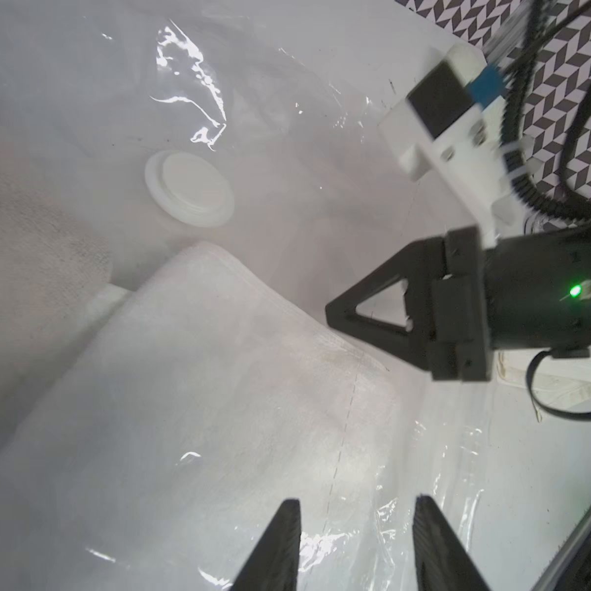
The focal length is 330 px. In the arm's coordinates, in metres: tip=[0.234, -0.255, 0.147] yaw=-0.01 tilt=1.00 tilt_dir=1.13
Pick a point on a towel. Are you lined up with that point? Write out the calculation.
Towel: pixel (198, 390)
Where the gripper would land if lowered vertically: (219, 477)
Error right in the image ≈ -0.018 m
Error up in the image ≈ 0.042 m
Image right, in the arm's axes = (cos(yaw), sin(yaw)) = (cos(-0.01), sin(-0.01)) = (1.000, -0.010)
Image up, in the arm's axes = (-sin(yaw), cos(yaw)) = (0.010, 1.000)
Move = error right * image right + error up * image up = -0.018 * (1.000, -0.010) + 0.042 * (0.010, 1.000) = (-0.018, 0.042) m
New position = tip + move = (0.234, -0.255) + (-0.018, 0.042) = (0.216, -0.213) m
Distance to move = sqrt((-0.018)^2 + 0.042^2) = 0.046 m
Lined up (within 0.02 m)? 0.046 >= 0.02, so no
